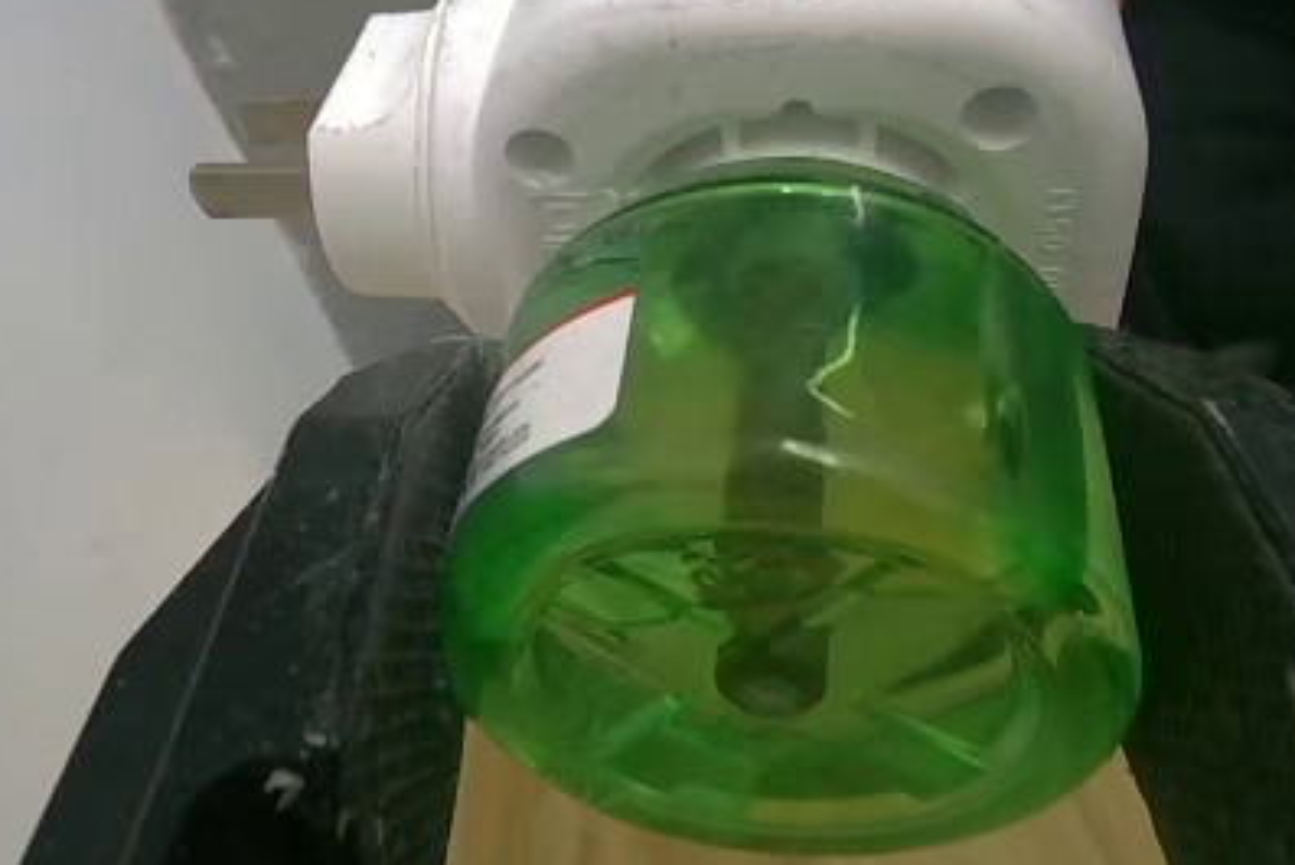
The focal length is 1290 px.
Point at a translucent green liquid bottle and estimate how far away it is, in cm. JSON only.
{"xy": [784, 589], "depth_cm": 7.0}
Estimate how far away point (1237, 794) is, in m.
0.07
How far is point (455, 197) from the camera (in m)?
0.10
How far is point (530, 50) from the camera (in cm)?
9.3
